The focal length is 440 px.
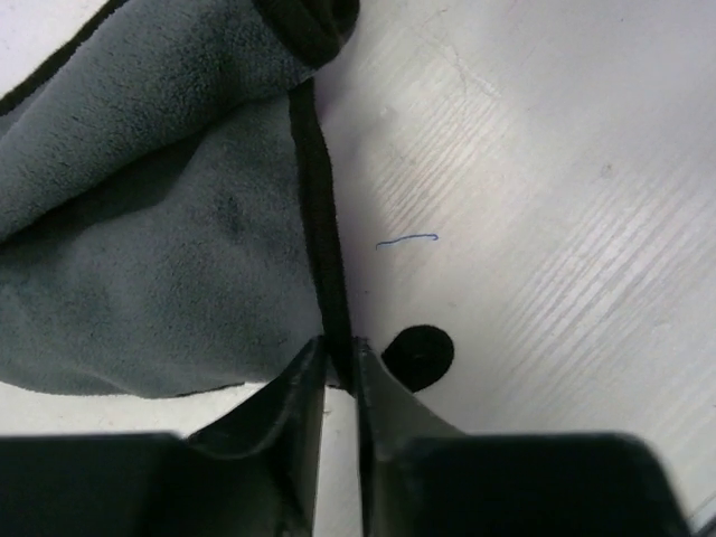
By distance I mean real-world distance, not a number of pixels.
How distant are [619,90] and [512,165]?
1.67 inches

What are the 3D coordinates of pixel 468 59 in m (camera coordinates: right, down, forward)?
(0.038, -0.078, 0.159)

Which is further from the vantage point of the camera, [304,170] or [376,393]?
[304,170]

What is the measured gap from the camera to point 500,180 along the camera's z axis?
0.158 meters

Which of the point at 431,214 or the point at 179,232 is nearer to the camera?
the point at 179,232

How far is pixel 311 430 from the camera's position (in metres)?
0.101

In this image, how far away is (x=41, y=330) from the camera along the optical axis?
158 millimetres

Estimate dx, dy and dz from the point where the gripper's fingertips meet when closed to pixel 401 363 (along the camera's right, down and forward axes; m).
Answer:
(0.022, 0.010, 0.018)

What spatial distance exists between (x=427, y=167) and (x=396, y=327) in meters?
0.062

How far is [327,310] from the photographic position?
14.0cm

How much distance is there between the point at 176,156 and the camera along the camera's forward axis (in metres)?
0.153

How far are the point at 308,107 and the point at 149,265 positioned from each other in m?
0.073

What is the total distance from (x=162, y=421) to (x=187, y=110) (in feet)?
0.448

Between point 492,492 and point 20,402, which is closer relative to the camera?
point 492,492

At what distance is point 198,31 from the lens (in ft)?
0.376

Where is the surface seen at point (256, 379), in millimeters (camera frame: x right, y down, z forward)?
(-40, 39, 159)

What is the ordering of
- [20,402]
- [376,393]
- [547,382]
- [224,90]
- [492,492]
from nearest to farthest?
1. [492,492]
2. [376,393]
3. [224,90]
4. [547,382]
5. [20,402]

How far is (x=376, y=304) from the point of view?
16.9cm

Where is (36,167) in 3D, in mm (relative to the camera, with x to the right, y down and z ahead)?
(-105, -34, 138)

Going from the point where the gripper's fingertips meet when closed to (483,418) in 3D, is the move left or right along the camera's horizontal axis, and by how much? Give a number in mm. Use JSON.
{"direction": "right", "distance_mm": 52}

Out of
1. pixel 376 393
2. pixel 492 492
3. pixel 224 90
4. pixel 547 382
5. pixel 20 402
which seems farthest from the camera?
pixel 20 402

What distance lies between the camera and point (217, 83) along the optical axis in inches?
4.97

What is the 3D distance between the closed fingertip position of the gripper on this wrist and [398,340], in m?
0.028

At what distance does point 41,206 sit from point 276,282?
0.289 ft

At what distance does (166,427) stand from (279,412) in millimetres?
137

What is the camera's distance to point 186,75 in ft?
0.399

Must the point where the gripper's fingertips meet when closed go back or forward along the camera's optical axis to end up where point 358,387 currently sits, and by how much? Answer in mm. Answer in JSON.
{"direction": "back", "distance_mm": 43}
